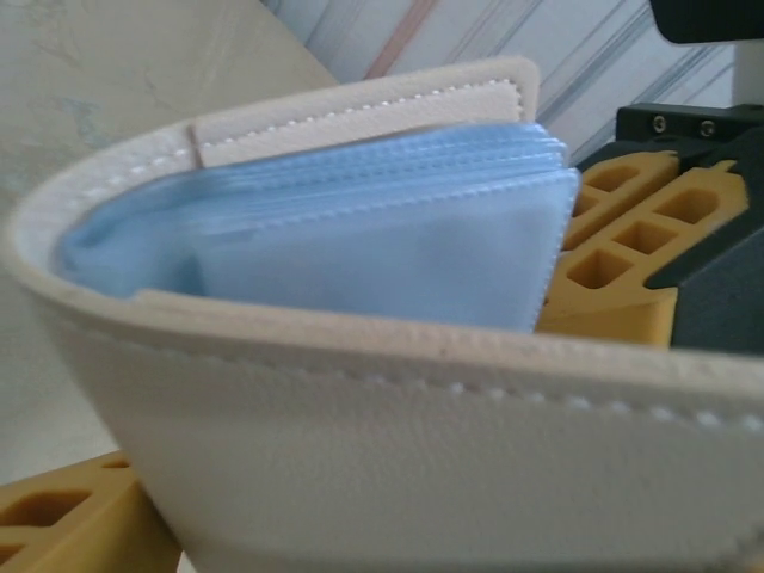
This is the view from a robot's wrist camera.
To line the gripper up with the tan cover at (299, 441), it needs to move 9 mm left.
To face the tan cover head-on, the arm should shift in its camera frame up.
